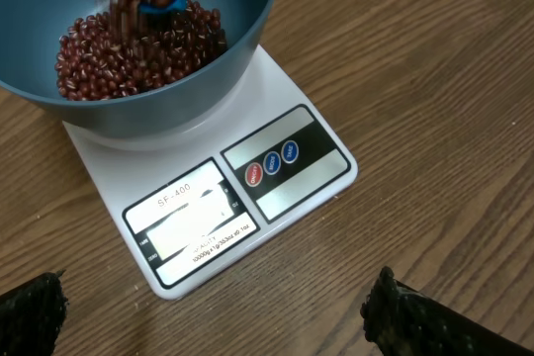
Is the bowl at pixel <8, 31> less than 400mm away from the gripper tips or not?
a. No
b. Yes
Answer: b
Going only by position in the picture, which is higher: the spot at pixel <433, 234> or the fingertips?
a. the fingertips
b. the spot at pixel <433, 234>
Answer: b
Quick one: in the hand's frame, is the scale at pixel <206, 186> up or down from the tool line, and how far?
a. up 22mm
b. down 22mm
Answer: b
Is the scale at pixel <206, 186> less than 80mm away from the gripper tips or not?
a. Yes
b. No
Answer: b
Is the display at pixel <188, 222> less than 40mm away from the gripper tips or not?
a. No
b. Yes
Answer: a
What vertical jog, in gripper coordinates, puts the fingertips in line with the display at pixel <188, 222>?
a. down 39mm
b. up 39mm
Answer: a
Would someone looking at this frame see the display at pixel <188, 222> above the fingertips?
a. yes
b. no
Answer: a
